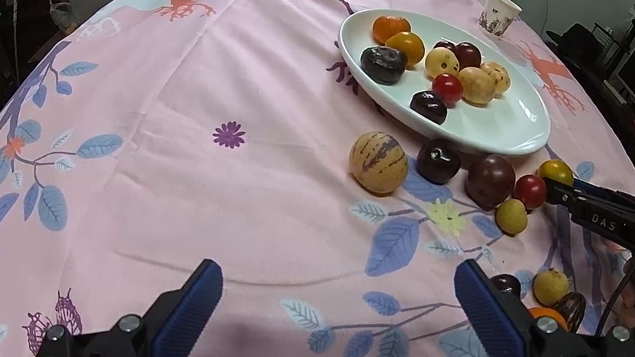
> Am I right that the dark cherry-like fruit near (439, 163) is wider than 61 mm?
nope
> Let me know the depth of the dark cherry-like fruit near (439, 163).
21.5 cm
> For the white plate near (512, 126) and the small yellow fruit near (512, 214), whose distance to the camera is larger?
the white plate
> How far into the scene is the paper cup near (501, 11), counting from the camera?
42.9 cm
